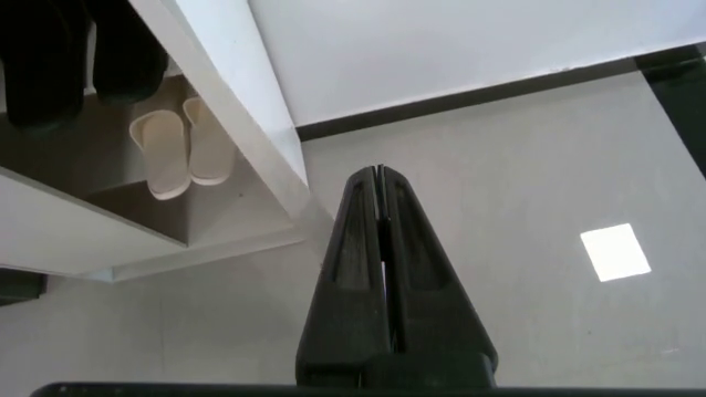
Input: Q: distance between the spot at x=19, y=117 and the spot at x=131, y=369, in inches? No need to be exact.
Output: 29 inches
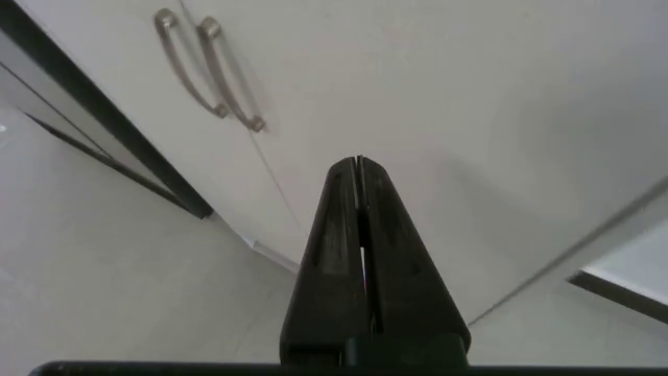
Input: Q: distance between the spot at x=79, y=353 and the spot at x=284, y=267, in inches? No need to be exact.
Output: 23 inches
